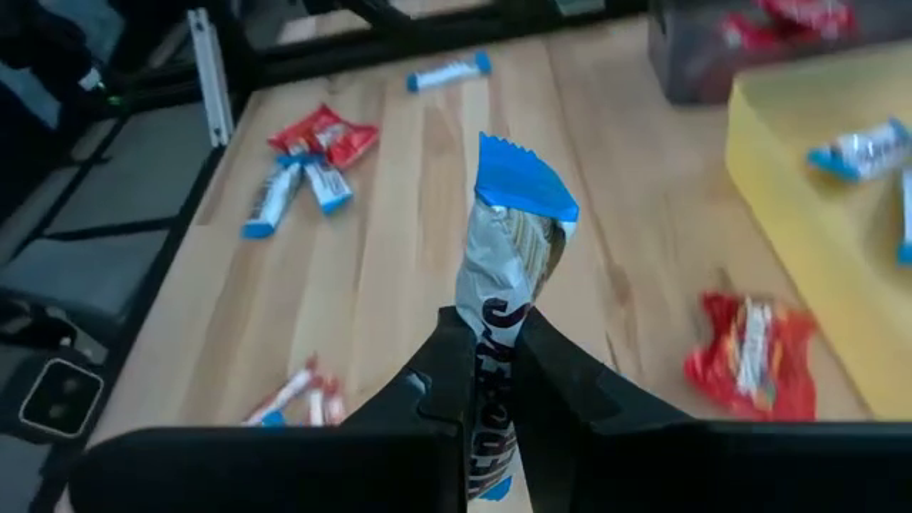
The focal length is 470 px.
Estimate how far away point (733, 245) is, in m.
0.32
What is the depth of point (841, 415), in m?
0.24
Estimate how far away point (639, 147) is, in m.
0.40
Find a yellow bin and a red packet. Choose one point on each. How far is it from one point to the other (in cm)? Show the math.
Yellow bin: at (812, 230), depth ≈ 26.2 cm
Red packet: at (748, 371), depth ≈ 25.2 cm
Offset across the image ≈ 8.9 cm
Depth offset = 26.2 - 25.2 = 1.0 cm
Distance = √(offset across the image² + depth offset²) = √(8.9² + 1.0²) = 9.0 cm
